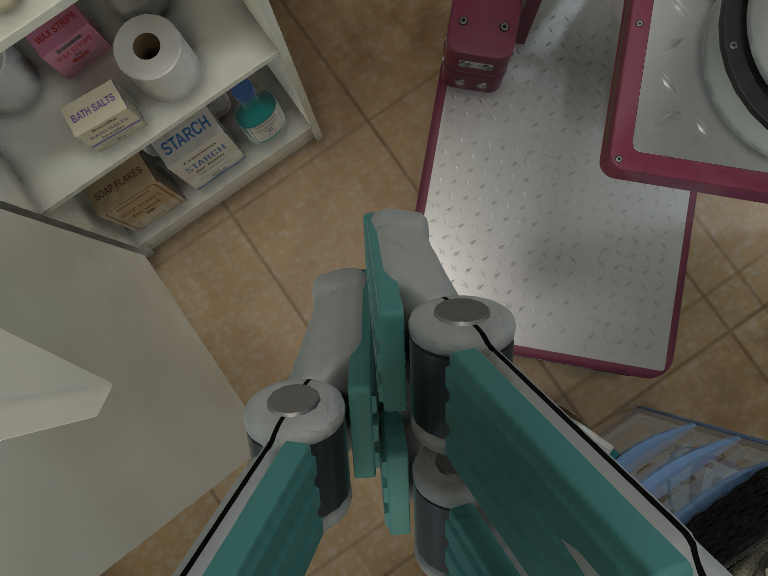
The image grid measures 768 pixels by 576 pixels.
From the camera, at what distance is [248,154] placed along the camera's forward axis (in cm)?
140.3

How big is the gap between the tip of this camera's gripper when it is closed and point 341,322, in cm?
1.6

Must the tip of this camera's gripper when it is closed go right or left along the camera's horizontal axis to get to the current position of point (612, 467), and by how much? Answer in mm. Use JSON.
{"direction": "right", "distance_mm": 24}

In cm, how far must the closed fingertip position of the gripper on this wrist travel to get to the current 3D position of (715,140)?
39.6

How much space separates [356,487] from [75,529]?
0.885 meters

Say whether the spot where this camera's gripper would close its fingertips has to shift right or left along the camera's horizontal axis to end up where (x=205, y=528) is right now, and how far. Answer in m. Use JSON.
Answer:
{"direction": "left", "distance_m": 0.020}

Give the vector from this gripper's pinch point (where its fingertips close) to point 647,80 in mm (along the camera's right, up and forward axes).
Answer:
(185, 154, 308)

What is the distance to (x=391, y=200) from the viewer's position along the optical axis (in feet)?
4.876

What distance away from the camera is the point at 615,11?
0.660 m

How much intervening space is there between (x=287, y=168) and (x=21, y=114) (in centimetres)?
58.9

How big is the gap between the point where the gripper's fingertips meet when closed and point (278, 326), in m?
1.364

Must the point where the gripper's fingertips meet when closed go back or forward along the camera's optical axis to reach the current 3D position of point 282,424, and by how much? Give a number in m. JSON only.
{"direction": "back", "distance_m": 0.042}

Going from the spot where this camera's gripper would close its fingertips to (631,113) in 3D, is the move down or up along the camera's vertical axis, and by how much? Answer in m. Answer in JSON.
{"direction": "up", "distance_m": 0.131}

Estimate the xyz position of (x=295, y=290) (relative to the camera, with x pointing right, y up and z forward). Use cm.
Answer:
(-20.7, -0.6, 147.6)

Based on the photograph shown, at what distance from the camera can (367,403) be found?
0.322 feet

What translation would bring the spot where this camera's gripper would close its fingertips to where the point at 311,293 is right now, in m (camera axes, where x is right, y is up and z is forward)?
(-0.167, -0.003, 1.344)

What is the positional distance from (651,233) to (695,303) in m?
0.328

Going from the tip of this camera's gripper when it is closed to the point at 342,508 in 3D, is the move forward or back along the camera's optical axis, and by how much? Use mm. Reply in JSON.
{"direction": "back", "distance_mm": 34}

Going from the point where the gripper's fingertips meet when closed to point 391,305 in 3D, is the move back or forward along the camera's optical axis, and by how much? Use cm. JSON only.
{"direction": "back", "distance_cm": 3.7}

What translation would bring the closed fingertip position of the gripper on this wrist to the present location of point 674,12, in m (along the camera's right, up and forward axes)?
(0.205, 0.203, 0.312)
